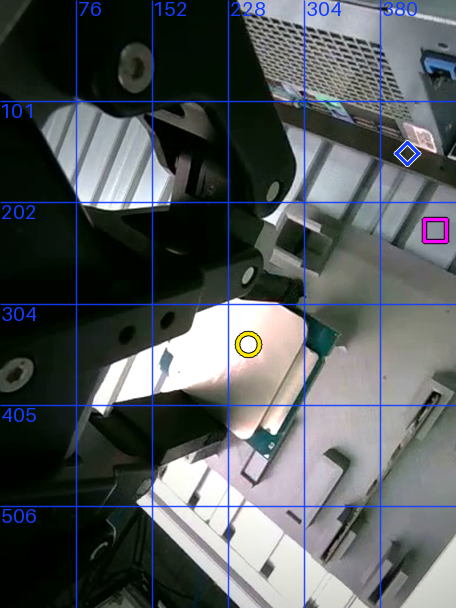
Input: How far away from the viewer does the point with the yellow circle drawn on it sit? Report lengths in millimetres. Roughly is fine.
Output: 145 millimetres
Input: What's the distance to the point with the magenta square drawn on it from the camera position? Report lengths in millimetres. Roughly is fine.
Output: 305 millimetres
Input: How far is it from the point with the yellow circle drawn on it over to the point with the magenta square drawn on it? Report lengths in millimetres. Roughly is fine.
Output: 214 millimetres
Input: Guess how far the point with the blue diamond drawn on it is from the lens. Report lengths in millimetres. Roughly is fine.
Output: 300 millimetres
